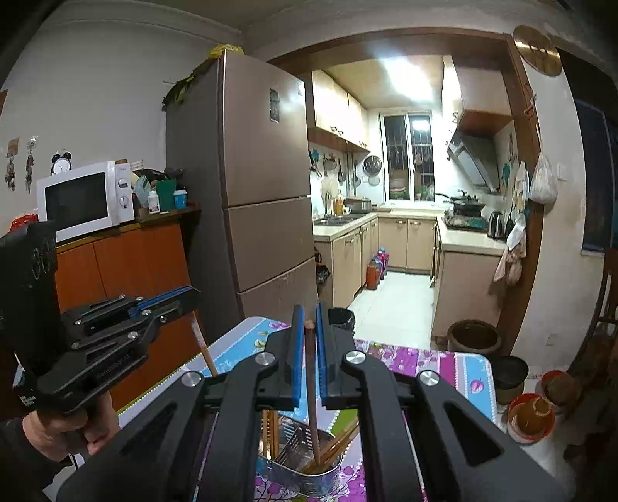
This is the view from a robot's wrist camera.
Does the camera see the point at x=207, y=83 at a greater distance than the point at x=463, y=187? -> No
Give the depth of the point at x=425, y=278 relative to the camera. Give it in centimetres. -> Approximately 275.7 centimetres
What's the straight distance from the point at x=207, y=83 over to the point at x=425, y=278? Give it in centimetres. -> Approximately 295.5 centimetres
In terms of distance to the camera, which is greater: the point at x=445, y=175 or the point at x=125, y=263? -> The point at x=445, y=175
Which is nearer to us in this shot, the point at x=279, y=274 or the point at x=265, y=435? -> The point at x=265, y=435
